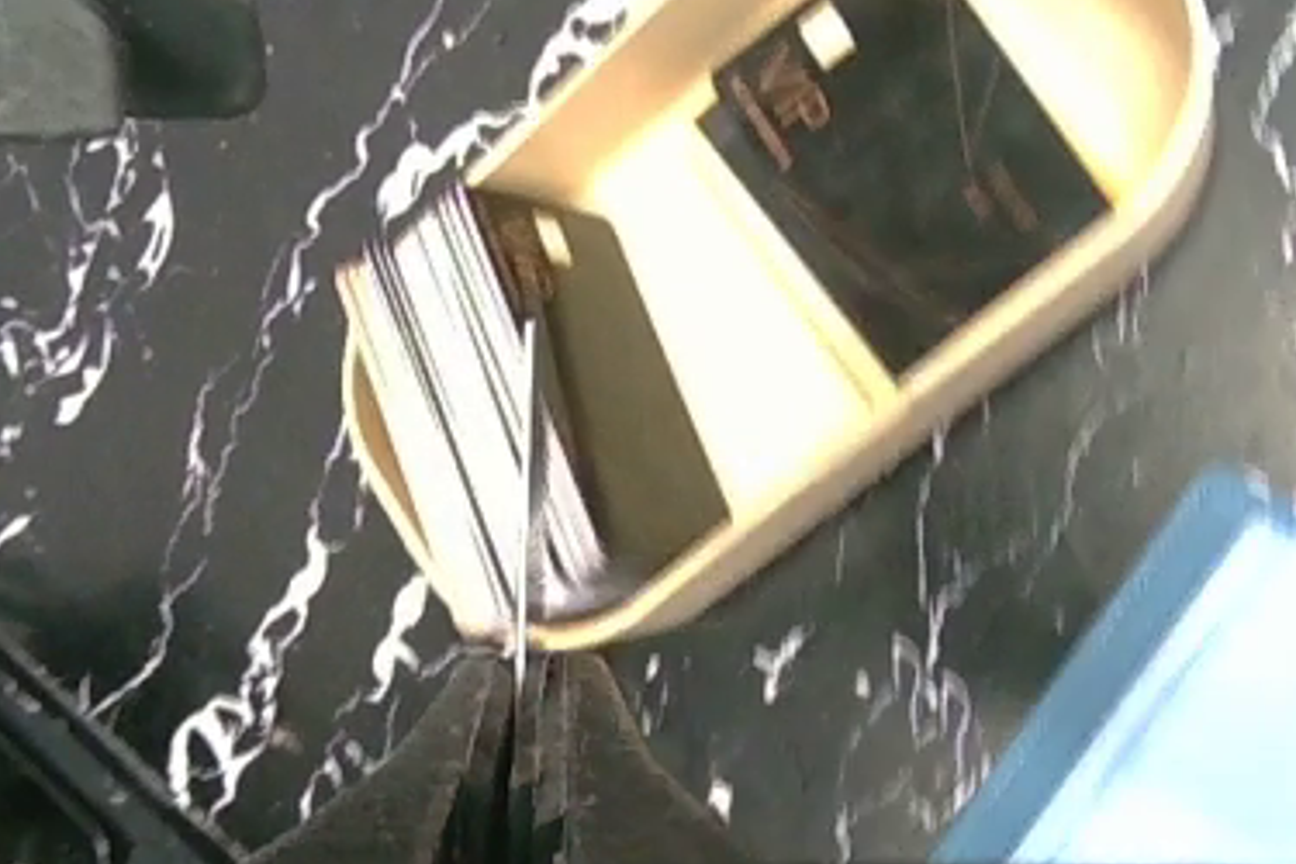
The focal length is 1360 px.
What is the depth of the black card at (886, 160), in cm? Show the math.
Physical size ≈ 5.7 cm
Opposite edges: (788, 238), (1010, 63)
Apparent size = √((1010 - 788)² + (238 - 63)²) = 283 px
Distance = focal length · physical size / apparent size = 1360 · 5.7 / 283 = 27.4 cm
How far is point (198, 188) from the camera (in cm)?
39.1
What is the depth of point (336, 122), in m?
0.369
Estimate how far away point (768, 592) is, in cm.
30.9
